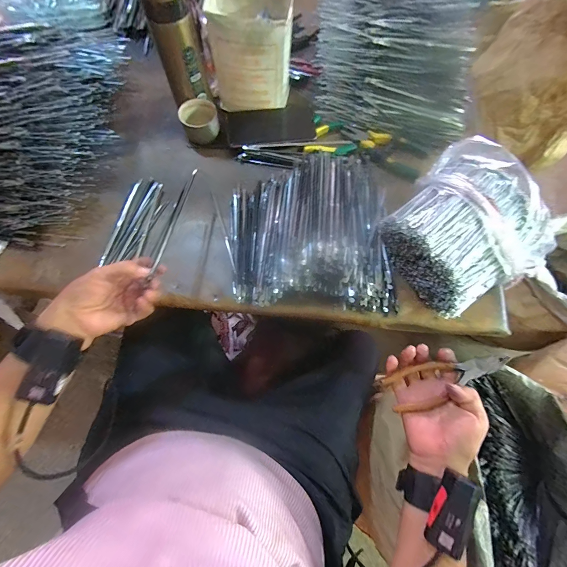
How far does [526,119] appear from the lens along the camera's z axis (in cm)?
84.7

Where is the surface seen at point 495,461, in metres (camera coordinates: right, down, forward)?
(0.339, 0.284, 0.481)

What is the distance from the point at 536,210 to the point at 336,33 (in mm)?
423

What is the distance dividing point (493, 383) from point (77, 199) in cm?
76.0

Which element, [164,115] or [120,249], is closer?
[120,249]

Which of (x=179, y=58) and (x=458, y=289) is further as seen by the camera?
(x=179, y=58)

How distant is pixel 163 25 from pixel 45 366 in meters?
0.454

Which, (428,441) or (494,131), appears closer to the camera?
(428,441)

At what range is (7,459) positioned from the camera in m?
0.304

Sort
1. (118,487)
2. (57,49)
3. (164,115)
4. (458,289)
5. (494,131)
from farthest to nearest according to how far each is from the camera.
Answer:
1. (494,131)
2. (164,115)
3. (57,49)
4. (458,289)
5. (118,487)

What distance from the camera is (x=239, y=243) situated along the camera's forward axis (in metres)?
0.479

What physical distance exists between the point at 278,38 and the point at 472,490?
0.592m

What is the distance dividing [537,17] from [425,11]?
1.667 ft

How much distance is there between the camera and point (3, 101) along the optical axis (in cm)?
41.1

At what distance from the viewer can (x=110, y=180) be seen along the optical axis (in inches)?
20.25

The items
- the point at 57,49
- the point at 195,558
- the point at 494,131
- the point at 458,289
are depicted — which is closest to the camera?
the point at 195,558

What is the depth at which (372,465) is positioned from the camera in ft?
2.045

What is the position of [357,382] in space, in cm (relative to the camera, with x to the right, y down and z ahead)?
(14.4, 19.3, 58.8)

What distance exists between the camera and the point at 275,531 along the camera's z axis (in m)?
0.320

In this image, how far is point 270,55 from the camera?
457mm

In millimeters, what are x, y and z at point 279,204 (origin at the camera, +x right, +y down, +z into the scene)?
(-7, -124, 475)

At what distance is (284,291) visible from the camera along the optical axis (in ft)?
1.404

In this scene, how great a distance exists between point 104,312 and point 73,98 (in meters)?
0.337
